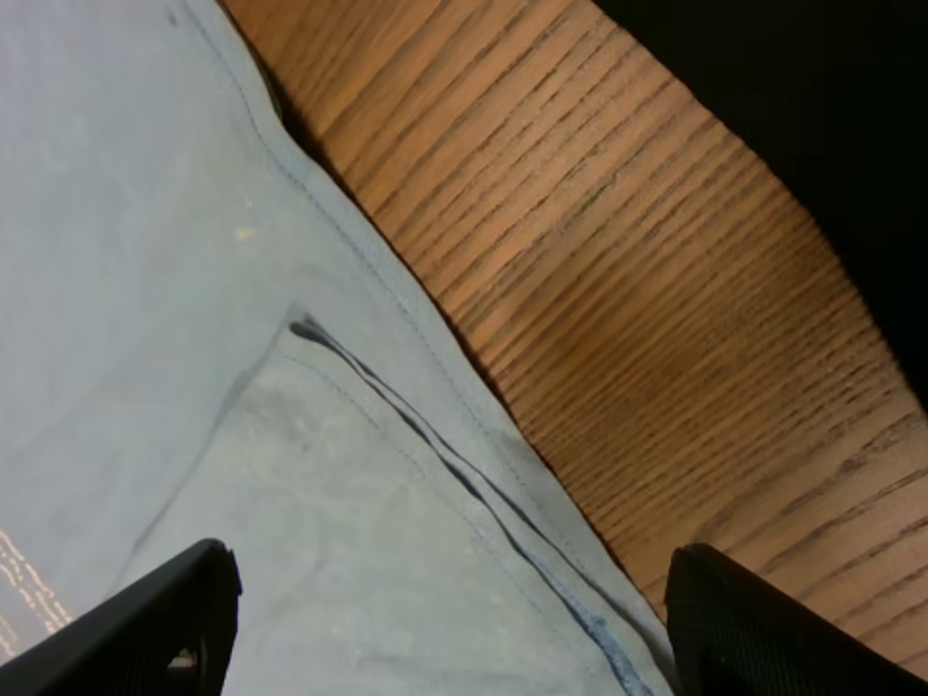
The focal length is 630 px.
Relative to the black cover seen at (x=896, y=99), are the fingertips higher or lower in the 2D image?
lower
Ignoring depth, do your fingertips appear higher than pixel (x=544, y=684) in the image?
yes
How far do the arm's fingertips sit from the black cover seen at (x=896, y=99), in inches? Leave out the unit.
5.5
